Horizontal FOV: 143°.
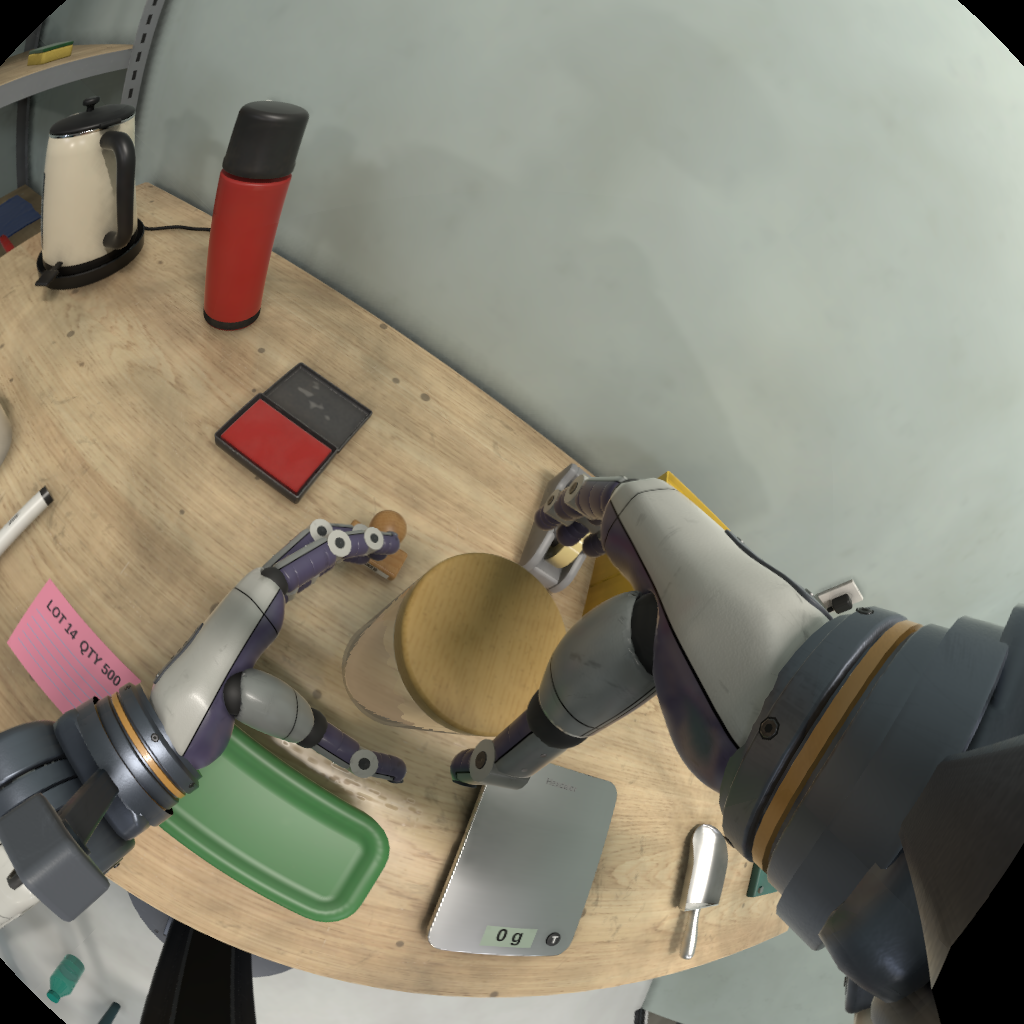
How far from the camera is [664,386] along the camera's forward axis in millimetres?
481

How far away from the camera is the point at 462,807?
305mm

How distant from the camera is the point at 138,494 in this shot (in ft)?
0.852

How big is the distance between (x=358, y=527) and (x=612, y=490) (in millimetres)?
170

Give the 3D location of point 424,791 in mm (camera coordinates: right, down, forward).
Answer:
(-77, 246, 296)

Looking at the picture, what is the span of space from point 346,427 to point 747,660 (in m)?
0.430

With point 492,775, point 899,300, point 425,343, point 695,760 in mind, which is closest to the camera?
point 695,760

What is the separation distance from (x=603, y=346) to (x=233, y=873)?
61.5 cm

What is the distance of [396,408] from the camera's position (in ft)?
1.523

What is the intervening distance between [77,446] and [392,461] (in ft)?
1.150

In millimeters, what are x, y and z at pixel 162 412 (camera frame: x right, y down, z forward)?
(-351, -100, 297)

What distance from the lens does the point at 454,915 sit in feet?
0.755

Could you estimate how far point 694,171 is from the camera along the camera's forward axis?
280mm

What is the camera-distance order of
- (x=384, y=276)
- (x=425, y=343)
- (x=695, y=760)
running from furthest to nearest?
1. (x=425, y=343)
2. (x=384, y=276)
3. (x=695, y=760)

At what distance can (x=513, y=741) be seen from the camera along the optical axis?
0.118 m

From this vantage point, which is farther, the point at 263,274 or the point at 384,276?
the point at 384,276

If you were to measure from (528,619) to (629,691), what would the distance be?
13.1cm

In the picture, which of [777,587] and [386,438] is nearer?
[777,587]

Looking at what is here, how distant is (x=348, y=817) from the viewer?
0.205m

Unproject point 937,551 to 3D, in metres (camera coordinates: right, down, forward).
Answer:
(0.793, 0.074, 0.463)

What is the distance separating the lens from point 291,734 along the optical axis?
15.5 centimetres

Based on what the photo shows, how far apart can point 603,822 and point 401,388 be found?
1.840 ft

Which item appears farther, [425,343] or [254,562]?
[425,343]
